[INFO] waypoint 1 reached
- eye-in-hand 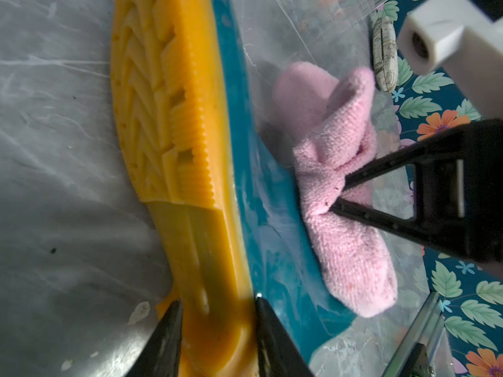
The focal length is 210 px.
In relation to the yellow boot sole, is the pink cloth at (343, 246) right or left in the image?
Right

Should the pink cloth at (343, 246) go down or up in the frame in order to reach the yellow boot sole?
Up

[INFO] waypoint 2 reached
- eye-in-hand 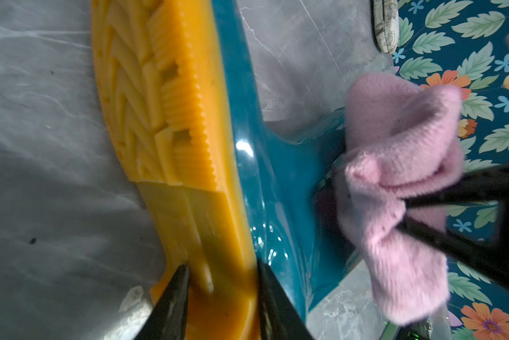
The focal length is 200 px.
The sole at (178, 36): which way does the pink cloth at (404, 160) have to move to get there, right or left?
Left

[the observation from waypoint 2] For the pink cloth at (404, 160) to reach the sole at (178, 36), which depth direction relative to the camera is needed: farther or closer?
Closer

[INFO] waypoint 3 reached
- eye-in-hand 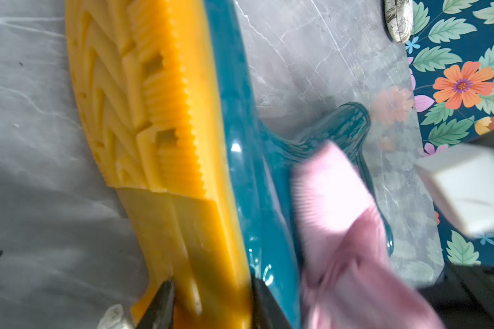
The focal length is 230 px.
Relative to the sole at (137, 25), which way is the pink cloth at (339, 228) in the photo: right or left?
Right

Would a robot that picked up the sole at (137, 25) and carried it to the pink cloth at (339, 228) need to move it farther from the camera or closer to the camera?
Farther

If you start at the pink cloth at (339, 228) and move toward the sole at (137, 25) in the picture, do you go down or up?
Up

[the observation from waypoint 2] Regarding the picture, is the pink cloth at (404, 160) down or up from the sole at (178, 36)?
Down

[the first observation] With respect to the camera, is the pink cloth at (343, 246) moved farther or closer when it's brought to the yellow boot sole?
Closer

